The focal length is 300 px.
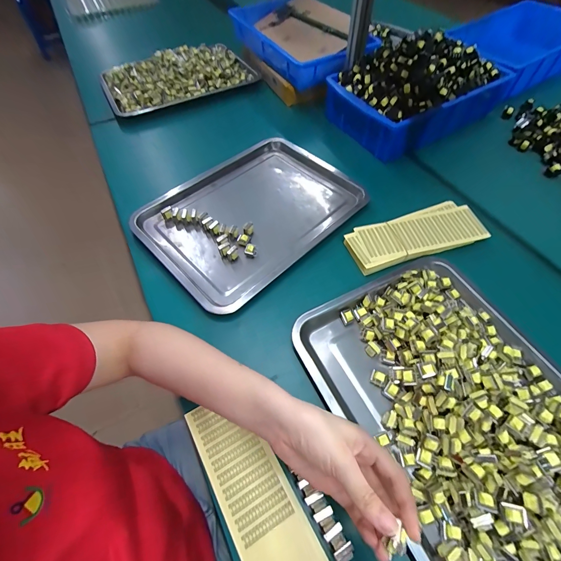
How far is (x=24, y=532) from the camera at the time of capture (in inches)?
7.95

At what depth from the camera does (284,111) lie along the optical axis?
2.676ft

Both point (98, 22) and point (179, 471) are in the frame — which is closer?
point (179, 471)

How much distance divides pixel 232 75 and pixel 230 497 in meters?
0.902

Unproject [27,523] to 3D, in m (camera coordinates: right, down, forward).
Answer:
(-0.176, 0.169, 0.206)

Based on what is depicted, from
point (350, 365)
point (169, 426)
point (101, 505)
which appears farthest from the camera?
point (169, 426)

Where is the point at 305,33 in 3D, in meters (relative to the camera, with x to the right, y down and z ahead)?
(0.070, -0.679, 0.815)

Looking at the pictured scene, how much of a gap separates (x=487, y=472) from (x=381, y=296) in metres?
0.233

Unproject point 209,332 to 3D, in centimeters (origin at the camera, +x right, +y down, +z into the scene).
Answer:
(-10.5, 7.7, 44.1)

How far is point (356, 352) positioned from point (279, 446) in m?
0.191

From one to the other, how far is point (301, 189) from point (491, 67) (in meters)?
0.504

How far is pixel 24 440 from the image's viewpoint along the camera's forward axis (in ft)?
0.770

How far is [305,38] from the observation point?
803 millimetres

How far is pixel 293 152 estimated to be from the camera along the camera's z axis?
0.655 meters

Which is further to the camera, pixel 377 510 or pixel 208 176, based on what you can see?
pixel 208 176

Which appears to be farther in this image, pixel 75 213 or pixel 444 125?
pixel 75 213

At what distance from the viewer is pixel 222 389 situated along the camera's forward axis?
0.292 meters

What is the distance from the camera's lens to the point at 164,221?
541 mm

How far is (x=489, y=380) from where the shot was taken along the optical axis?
331mm

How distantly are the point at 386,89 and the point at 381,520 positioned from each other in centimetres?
68.3

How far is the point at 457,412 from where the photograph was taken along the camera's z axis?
32.4 cm

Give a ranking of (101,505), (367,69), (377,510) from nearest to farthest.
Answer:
1. (377,510)
2. (101,505)
3. (367,69)

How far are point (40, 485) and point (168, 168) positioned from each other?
34.27 inches
